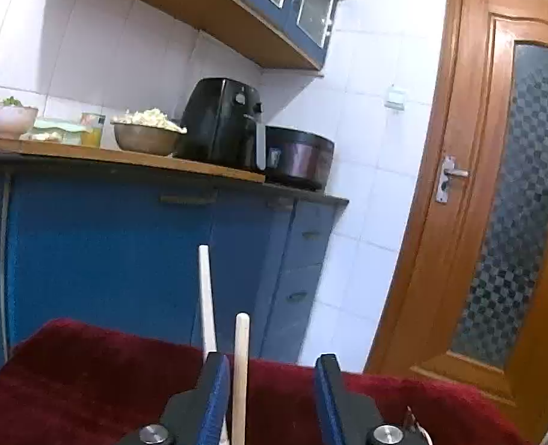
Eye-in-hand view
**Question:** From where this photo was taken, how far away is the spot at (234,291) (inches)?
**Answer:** around 38.0 inches

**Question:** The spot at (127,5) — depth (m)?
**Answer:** around 0.970 meters

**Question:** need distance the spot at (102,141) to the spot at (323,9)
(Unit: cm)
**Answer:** around 103.9 centimeters

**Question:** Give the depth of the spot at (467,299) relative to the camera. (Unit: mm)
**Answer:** around 1248 millimeters

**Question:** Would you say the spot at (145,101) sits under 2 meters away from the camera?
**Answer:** yes

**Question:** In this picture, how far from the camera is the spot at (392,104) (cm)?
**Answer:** around 138.5 centimeters

